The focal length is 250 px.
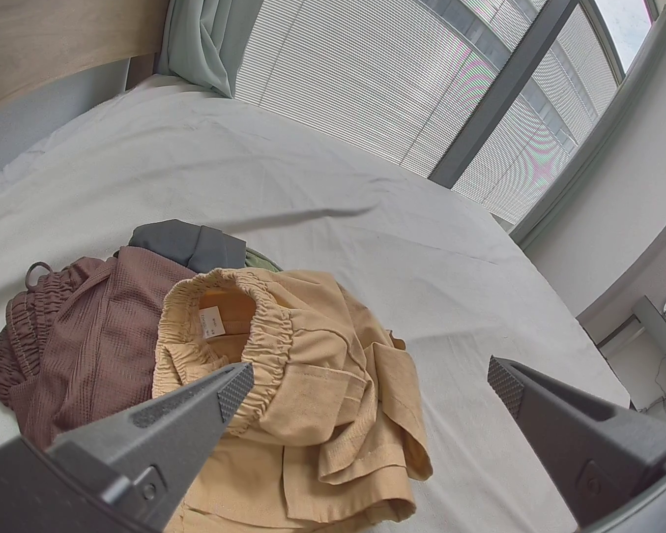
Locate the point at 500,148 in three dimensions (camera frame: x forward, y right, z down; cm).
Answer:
(127.1, 103.5, -72.2)

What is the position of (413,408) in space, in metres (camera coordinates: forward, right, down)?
(0.243, 0.080, 0.152)

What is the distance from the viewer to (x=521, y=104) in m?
1.062

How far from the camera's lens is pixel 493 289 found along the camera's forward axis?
68.3 cm

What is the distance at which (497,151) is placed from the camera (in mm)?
1282

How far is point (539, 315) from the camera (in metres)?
0.715

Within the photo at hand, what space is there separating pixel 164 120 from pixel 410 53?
3.471 ft

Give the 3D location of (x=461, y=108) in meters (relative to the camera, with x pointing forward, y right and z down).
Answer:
(1.140, 0.705, -0.877)

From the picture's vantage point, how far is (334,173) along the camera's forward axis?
749 mm

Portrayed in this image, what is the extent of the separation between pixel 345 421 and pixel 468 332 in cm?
38.7

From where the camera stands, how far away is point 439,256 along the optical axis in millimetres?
672

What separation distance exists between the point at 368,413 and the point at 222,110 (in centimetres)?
92.0

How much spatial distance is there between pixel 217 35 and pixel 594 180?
255.2cm

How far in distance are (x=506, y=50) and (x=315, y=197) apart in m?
1.449

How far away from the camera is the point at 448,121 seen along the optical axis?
46.78 inches

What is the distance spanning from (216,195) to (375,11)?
104.0cm

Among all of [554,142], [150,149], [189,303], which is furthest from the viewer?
[554,142]

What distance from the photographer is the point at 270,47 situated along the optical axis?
790 mm

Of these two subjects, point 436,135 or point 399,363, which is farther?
point 436,135

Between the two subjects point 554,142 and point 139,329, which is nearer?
point 139,329

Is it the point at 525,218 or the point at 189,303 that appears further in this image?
the point at 525,218

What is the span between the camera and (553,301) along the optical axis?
0.894 metres

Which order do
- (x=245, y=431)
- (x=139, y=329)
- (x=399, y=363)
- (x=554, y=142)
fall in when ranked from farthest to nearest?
(x=554, y=142)
(x=399, y=363)
(x=139, y=329)
(x=245, y=431)
